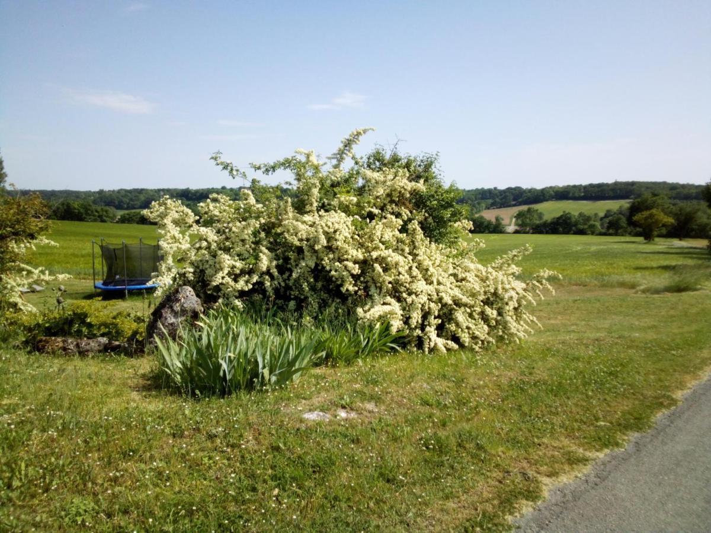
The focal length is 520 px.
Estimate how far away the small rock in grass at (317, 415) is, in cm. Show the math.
Opposite edges: (302, 415), (330, 416)
Physical size ≈ 31.8 cm
Apparent size = sqrt((330 - 302)^2 + (416 - 415)^2) = 28 px
Distance = focal length * physical size / apparent size = 520 * 31.8 / 28 = 590.6 cm
